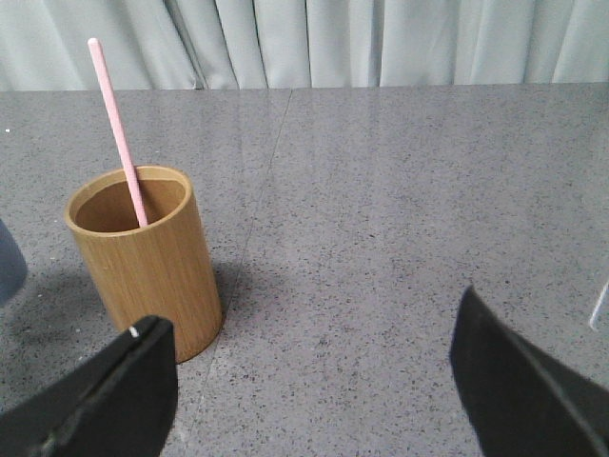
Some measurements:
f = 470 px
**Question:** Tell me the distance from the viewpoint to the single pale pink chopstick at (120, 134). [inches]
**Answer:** about 12.8 inches

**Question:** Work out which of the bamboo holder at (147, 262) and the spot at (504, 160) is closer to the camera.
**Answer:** the bamboo holder at (147, 262)

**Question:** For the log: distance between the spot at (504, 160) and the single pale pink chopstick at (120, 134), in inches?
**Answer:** about 16.9 inches

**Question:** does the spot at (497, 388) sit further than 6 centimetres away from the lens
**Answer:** yes

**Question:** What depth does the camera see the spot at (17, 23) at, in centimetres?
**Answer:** about 74.4 centimetres

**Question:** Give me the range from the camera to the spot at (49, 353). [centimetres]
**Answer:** about 37.1 centimetres

